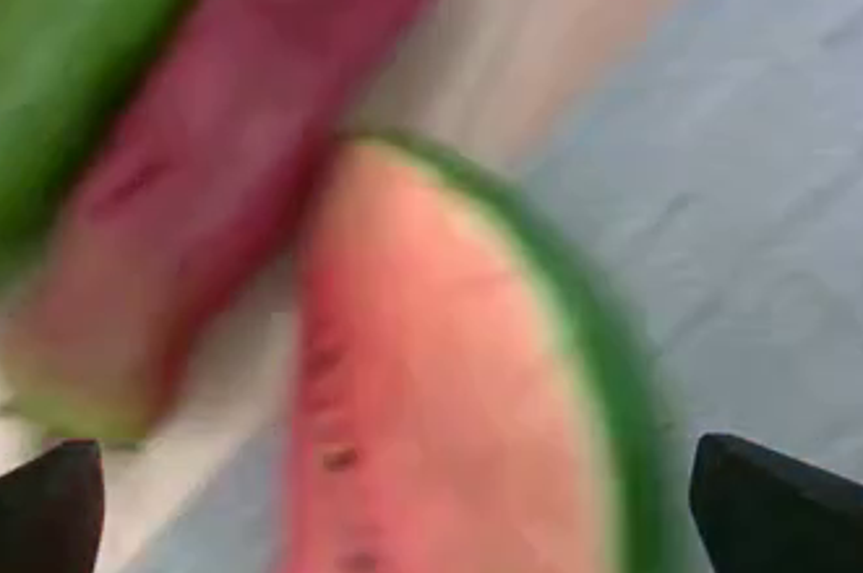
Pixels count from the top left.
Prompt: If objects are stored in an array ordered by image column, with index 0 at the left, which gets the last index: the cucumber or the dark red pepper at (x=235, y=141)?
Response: the dark red pepper

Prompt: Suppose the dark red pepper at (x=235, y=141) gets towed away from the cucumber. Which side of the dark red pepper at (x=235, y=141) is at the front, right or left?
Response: right

